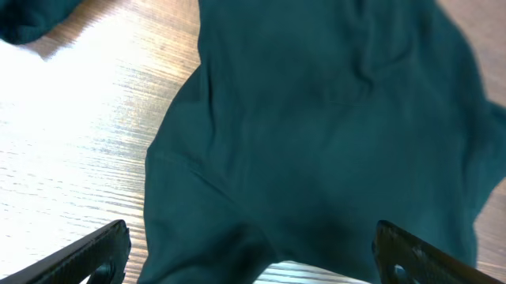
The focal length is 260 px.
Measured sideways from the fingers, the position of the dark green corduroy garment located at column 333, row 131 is 98 millimeters right.
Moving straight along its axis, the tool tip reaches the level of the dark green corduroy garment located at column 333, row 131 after 219 millimeters.
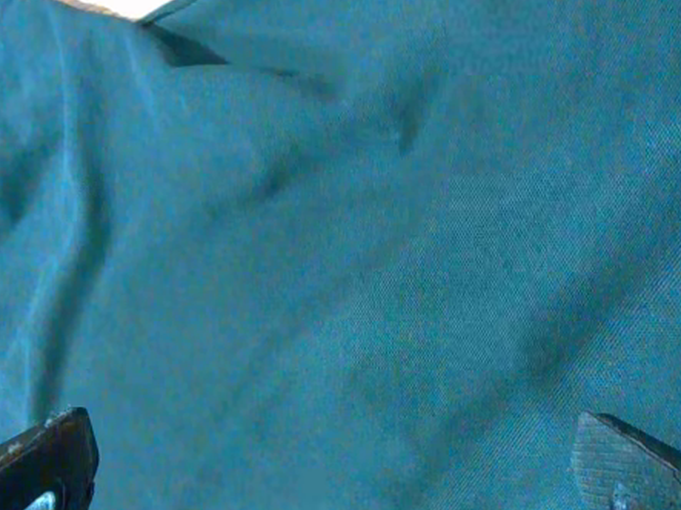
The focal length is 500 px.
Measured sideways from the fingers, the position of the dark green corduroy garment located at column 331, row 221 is 6 millimeters left.
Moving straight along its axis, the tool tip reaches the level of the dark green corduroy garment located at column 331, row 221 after 112 millimeters.
